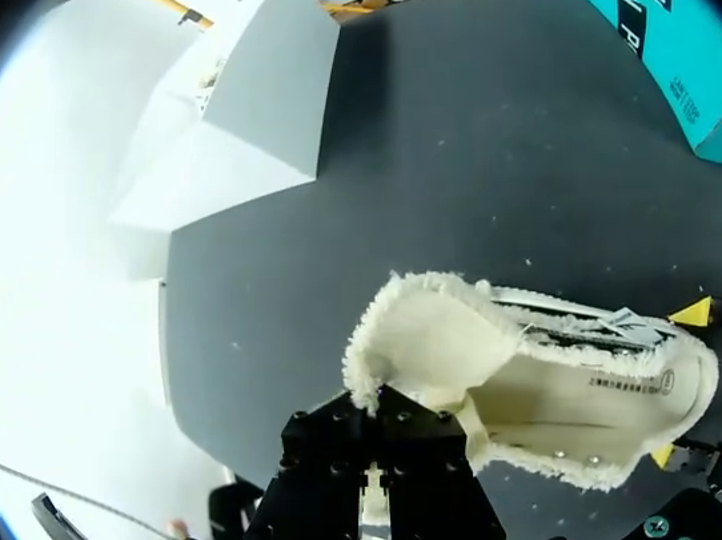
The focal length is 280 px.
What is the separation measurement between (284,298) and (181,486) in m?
1.603

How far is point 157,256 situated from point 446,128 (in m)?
1.382

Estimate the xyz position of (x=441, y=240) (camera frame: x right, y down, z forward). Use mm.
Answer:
(62, -24, 211)

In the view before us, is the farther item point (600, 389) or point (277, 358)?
point (277, 358)

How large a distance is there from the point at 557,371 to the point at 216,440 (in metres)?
0.461

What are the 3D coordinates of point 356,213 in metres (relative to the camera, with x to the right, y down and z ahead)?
(-0.004, -0.051, 0.252)

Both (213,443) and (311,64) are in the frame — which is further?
(213,443)

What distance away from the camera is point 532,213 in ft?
0.585

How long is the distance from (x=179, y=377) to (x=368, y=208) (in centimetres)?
45.2

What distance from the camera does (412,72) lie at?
243 millimetres

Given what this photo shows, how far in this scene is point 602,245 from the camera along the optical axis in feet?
0.484

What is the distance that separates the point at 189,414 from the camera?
1.284ft

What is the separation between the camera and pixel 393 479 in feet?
0.192

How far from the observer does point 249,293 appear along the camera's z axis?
1.029 feet

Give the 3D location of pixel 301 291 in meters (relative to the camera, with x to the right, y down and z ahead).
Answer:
(-0.058, 0.021, 0.273)

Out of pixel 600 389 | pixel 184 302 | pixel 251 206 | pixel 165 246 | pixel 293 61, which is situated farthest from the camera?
pixel 165 246

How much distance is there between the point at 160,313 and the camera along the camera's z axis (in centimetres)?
78.9

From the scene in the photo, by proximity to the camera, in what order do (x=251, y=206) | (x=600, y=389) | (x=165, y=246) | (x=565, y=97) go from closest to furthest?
(x=600, y=389) → (x=565, y=97) → (x=251, y=206) → (x=165, y=246)

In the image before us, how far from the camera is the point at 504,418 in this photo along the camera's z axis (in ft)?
0.429

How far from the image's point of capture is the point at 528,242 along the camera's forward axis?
0.585 ft

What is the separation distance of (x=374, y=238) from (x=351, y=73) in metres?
0.220

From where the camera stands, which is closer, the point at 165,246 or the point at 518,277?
the point at 518,277

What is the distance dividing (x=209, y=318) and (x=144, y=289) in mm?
836
